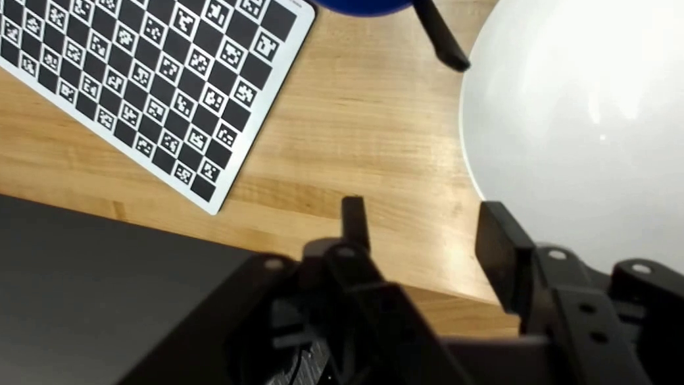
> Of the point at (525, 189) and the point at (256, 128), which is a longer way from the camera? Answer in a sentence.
It's the point at (256, 128).
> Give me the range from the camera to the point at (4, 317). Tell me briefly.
Somewhere near 65.7 cm.
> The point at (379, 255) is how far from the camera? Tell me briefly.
About 37.3 cm from the camera.
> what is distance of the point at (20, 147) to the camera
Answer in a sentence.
I'd say 47.2 cm.
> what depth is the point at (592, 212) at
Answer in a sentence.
I'd estimate 25.2 cm.
